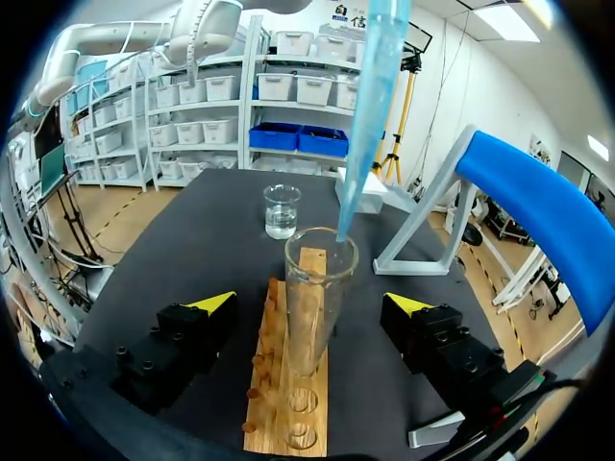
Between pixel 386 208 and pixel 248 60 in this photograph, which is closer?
pixel 386 208

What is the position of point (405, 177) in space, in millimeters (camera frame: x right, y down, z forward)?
(1202, -602, 2346)

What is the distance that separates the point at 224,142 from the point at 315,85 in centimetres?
95.8

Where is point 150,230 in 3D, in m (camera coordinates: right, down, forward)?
(-0.342, 0.014, 0.330)

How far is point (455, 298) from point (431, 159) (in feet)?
8.186

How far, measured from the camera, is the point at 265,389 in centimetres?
15.3

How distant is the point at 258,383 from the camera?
0.158 meters

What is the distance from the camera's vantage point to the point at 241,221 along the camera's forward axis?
0.402 m

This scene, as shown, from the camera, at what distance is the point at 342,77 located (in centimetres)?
126.5

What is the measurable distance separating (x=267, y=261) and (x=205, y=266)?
106mm

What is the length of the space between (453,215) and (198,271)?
7.460 feet

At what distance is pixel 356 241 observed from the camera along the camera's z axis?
0.393 m

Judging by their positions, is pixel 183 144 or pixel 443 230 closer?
pixel 183 144

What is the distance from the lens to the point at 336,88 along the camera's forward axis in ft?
4.461

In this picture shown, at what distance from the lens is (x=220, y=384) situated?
6.07 inches

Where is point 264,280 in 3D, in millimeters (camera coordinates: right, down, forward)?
(-70, 85, 290)

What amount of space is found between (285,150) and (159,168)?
173.4cm

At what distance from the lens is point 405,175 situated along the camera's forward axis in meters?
2.334

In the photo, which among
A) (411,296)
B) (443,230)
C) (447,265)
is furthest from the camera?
(443,230)

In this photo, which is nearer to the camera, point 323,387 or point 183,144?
point 323,387

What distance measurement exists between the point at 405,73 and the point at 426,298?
7.649ft

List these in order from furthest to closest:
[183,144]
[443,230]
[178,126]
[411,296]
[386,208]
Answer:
[443,230], [183,144], [178,126], [386,208], [411,296]

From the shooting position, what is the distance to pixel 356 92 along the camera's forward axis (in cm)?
132.3
